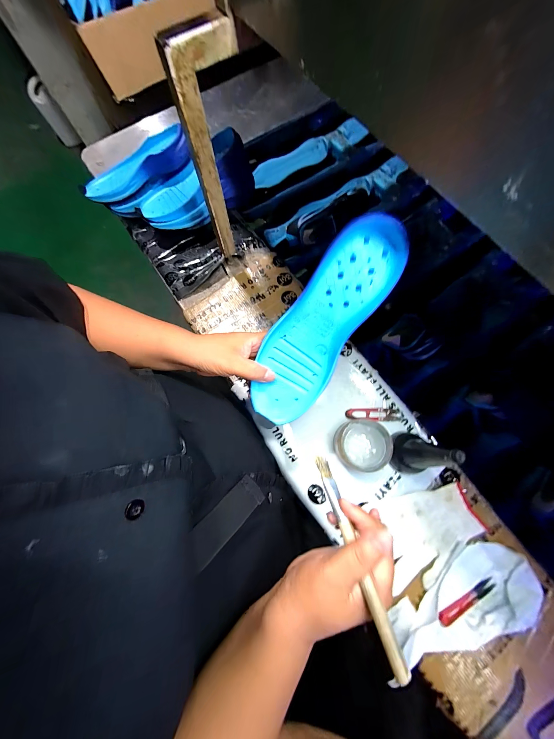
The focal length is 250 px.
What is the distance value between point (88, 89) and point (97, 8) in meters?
0.27

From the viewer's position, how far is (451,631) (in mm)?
377

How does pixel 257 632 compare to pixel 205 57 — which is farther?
pixel 205 57

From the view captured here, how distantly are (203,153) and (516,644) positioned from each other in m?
0.84

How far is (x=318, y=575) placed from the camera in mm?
195

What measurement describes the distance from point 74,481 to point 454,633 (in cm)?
56.0

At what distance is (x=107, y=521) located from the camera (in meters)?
0.15

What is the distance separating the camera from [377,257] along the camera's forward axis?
26.1cm

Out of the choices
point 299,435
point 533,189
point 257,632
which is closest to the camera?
point 533,189

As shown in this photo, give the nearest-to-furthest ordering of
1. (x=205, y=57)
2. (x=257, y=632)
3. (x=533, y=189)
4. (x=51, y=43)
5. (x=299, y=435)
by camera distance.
(x=533, y=189) < (x=257, y=632) < (x=205, y=57) < (x=299, y=435) < (x=51, y=43)

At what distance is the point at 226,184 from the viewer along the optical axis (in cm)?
52.0

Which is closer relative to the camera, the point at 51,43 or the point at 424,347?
the point at 424,347

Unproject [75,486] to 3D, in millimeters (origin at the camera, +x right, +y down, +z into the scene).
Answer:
(-120, 70, 147)

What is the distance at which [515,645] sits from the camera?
376mm

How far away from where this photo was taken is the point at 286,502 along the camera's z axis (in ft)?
1.26

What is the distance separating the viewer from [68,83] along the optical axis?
100.1cm

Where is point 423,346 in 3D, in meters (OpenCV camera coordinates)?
(0.301, -0.047, 0.511)

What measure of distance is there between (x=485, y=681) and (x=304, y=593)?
428mm

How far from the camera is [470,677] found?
365mm

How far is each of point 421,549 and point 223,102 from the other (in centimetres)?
116.6

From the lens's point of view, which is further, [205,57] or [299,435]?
[299,435]

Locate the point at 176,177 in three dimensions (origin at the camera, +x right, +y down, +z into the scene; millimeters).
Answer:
(-214, -408, 525)
